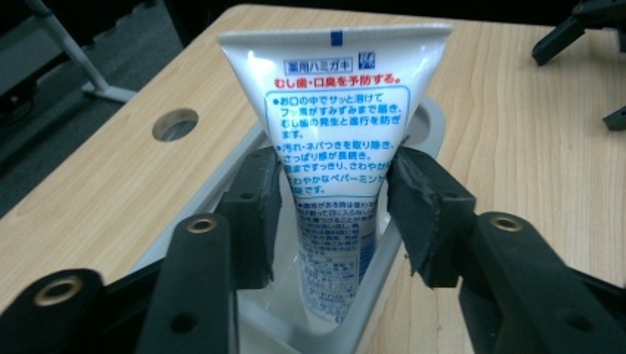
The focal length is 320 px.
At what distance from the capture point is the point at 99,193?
0.291m

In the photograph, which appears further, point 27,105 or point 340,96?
point 27,105

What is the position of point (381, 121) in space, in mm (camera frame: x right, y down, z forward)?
(19, -16, 89)

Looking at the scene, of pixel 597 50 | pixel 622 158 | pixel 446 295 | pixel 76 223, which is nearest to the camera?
pixel 446 295

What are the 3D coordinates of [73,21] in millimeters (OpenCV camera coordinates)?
(-1345, -875, 1780)

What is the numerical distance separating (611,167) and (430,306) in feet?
0.582

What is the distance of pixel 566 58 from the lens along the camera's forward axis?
0.315 m

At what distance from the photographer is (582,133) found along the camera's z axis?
10.16 inches

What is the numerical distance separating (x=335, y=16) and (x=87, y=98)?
1630mm

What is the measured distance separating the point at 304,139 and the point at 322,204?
0.82 inches

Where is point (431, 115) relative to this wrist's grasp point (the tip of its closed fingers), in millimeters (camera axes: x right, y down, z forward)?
(40, -28, 23)

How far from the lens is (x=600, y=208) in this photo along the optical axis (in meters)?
0.218

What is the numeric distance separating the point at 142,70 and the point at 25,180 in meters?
0.738

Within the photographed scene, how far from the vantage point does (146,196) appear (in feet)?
0.921

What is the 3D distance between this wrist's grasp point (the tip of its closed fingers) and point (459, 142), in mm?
198

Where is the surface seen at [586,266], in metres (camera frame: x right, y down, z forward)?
(0.170, 0.055, 0.197)

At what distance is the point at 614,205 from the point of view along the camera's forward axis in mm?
218

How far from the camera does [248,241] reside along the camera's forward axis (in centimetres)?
7.7

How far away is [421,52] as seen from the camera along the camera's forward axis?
8.4 cm

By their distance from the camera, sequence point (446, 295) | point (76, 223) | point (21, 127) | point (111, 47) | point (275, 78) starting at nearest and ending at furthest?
1. point (275, 78)
2. point (446, 295)
3. point (76, 223)
4. point (21, 127)
5. point (111, 47)

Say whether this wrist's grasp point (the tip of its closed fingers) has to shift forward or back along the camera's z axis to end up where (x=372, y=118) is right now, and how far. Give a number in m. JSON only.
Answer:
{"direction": "back", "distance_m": 0.022}

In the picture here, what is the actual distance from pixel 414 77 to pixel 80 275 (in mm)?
88

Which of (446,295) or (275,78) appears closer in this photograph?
(275,78)

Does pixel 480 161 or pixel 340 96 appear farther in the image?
pixel 480 161

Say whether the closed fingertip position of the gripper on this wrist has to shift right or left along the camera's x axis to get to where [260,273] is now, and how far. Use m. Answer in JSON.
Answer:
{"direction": "left", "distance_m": 0.023}

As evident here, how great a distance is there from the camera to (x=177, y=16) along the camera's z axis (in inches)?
46.92

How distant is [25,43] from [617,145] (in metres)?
1.790
